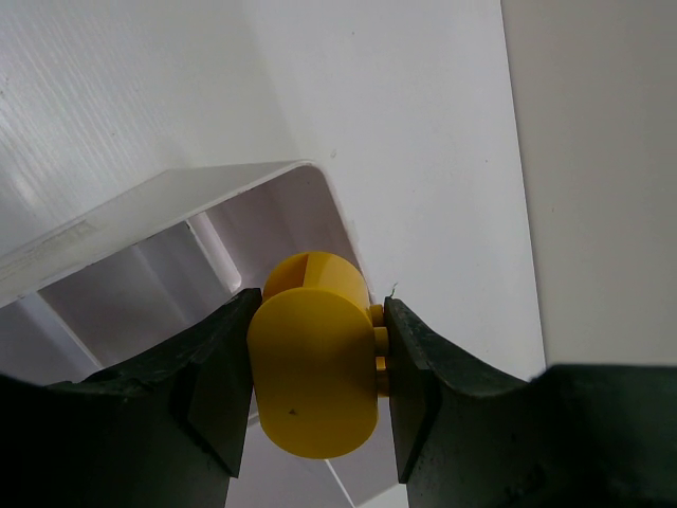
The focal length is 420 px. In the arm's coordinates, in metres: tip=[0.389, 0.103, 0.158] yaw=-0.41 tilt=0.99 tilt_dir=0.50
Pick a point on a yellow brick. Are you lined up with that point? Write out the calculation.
Yellow brick: pixel (314, 370)
Going straight down, the gripper lands at: (170, 256)
Offset right in the picture ≈ -0.023 m (as if seen from straight overhead; perspective puts the point's pixel right of the landing spot)
Offset up in the picture ≈ -0.011 m
Picture right, in the arm's axes = (cos(yaw), sin(yaw)) = (cos(-0.41), sin(-0.41)) = (0.917, -0.399)
Picture up, in the arm's axes = (-sin(yaw), cos(yaw)) = (0.399, 0.917)
Move = offset right * picture right + offset up * picture up = -0.023 * (0.917, -0.399) + (-0.011) * (0.399, 0.917) = (-0.025, -0.001) m
Goal = tip + move = (0.389, 0.103) + (-0.025, -0.001) = (0.364, 0.102) m
Distance to move = sqrt((-0.025)^2 + (-0.001)^2) = 0.025 m
Lined up (within 0.02 m)? 0.025 >= 0.02, so no
